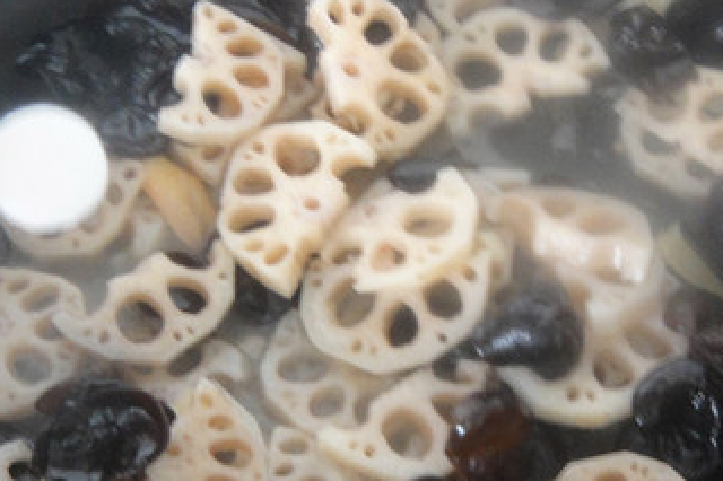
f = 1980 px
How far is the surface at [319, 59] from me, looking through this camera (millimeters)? approx. 546 millimeters
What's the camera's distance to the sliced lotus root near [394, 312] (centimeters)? approx. 52.5 centimeters
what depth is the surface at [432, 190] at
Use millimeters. approx. 530 millimeters
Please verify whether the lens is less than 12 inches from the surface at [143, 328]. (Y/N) N
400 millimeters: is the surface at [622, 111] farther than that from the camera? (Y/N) Y
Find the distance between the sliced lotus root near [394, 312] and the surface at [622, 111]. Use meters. approx. 0.095 meters
